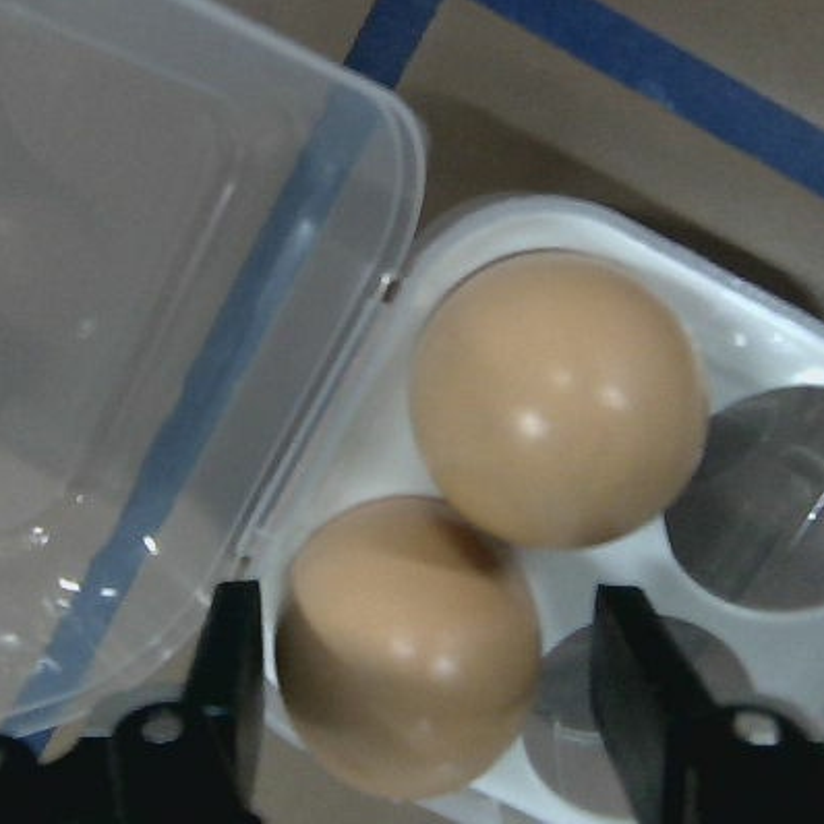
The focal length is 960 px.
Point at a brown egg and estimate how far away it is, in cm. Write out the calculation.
Pixel: (406, 632)
Opposite edges: (281, 689), (532, 605)
Apparent size = sqrt((532 - 281)^2 + (689 - 605)^2) = 265 px
Actual size ≈ 4.0 cm
Distance from the camera = focal length * actual size / apparent size = 960 * 4.0 / 265 = 14.5 cm
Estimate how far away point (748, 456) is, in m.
0.177
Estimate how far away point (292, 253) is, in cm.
17.1
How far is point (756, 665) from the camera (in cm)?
16.3
